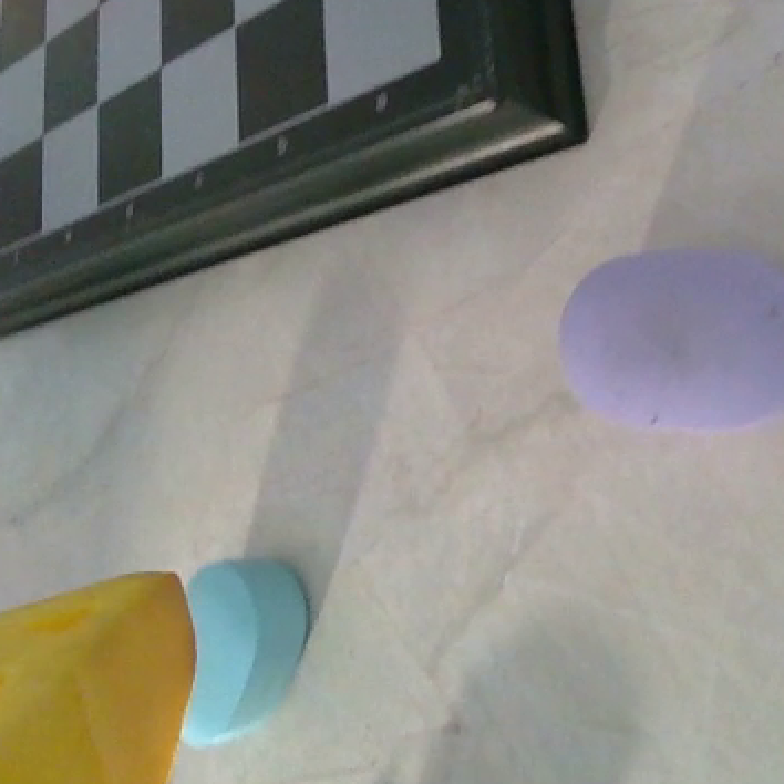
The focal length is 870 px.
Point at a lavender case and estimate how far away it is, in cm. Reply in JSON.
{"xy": [694, 337], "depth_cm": 18.8}
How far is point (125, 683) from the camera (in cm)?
7.9
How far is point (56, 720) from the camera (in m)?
0.068
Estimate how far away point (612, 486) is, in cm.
22.4
